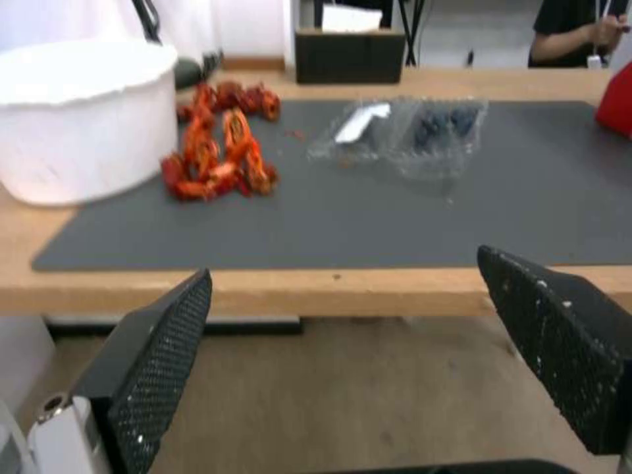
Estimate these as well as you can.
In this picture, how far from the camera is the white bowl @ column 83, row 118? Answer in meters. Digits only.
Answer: 0.291
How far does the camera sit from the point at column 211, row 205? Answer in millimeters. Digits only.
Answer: 335
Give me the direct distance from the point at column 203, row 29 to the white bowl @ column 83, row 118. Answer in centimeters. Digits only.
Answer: 57.0
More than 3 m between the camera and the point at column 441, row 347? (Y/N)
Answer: N
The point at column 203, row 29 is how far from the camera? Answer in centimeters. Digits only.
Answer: 77.2
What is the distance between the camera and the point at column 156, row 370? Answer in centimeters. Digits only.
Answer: 8.1
